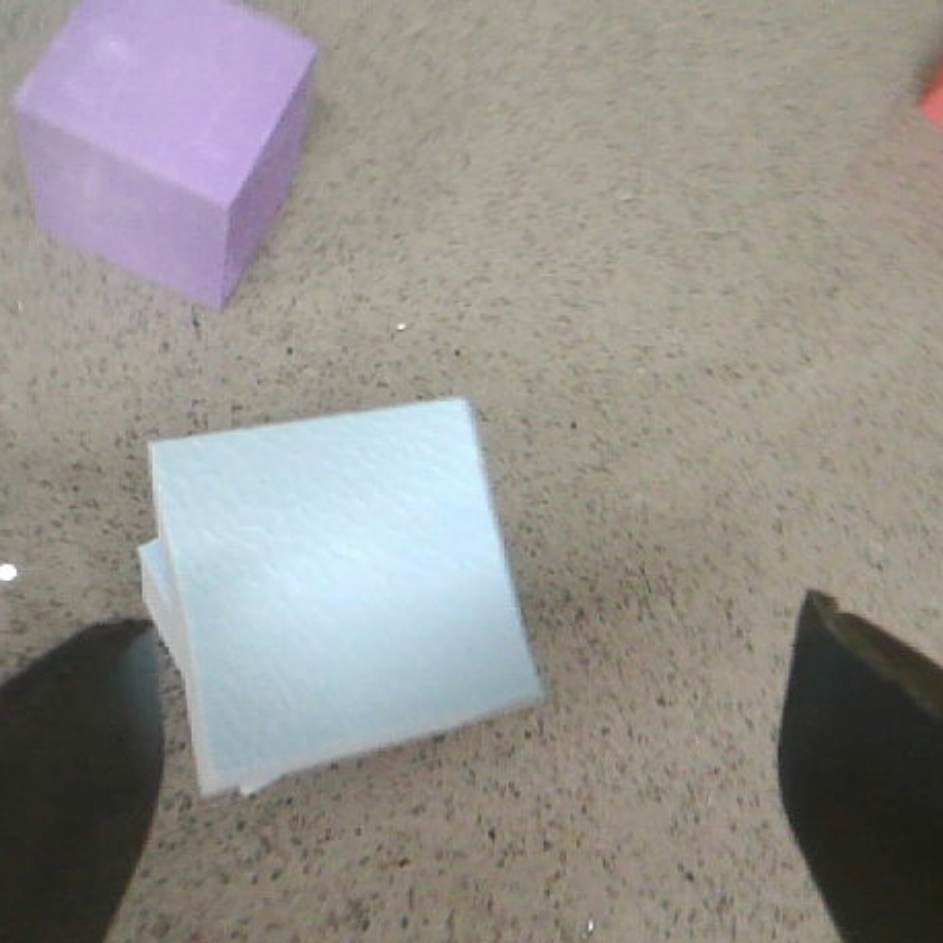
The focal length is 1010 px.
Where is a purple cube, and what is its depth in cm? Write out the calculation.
Pixel: (163, 108)
Endpoints: (35, 67), (288, 186)
Size in the image = √((288 - 35)² + (186 - 67)²) = 280 px
True size ≈ 8.0 cm
Depth = focal length × true size / size in the image = 1010 × 8.0 / 280 = 28.9 cm
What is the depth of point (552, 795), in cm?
29.4
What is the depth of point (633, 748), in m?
0.306
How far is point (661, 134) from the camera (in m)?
0.392
